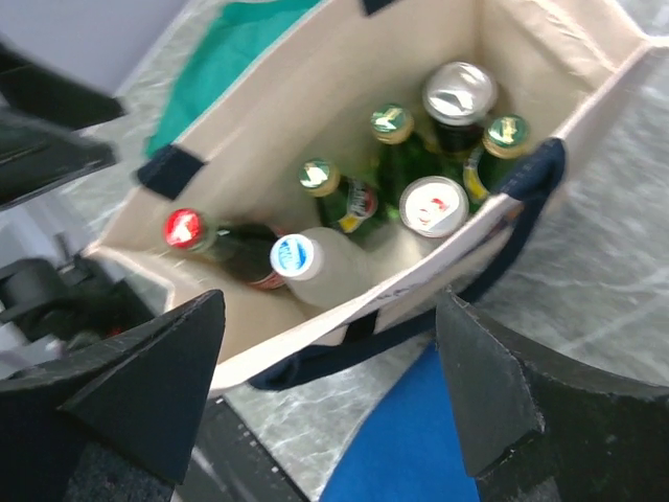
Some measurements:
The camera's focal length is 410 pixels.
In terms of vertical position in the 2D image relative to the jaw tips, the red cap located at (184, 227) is further up.
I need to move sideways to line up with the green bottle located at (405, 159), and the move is 5.7cm to the right.
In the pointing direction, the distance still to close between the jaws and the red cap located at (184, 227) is 9.9cm.
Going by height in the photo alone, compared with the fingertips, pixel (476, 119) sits higher.
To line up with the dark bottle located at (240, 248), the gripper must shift left.
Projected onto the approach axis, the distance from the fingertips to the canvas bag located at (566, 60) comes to 17.0cm.
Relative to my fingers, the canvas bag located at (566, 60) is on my right.
